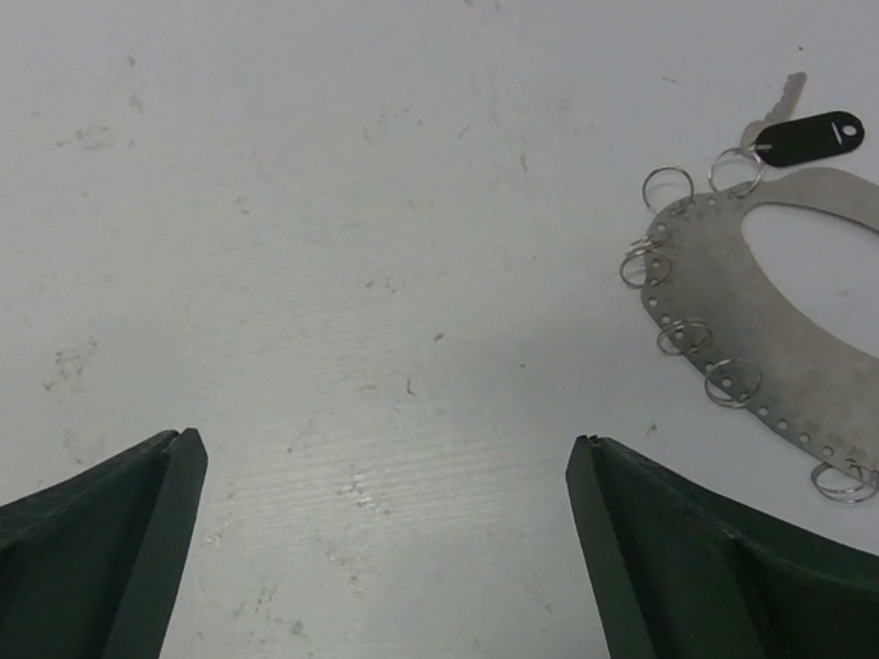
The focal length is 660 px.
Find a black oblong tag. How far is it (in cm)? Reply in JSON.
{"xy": [825, 136], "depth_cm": 31.2}
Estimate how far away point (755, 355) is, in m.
0.292
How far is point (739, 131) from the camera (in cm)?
32.1
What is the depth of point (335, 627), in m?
0.297
